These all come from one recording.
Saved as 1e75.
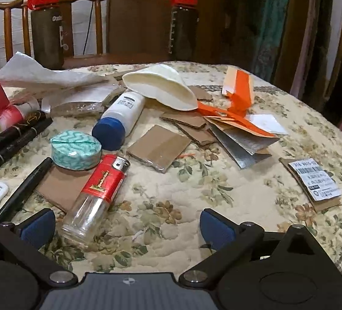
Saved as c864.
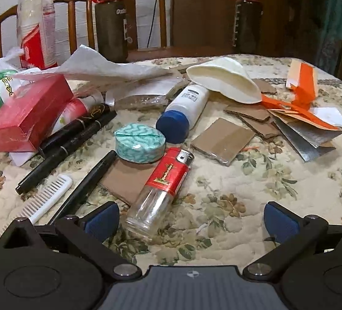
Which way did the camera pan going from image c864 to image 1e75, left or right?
right
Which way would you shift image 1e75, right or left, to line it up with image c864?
right
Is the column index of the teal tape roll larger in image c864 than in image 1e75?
yes
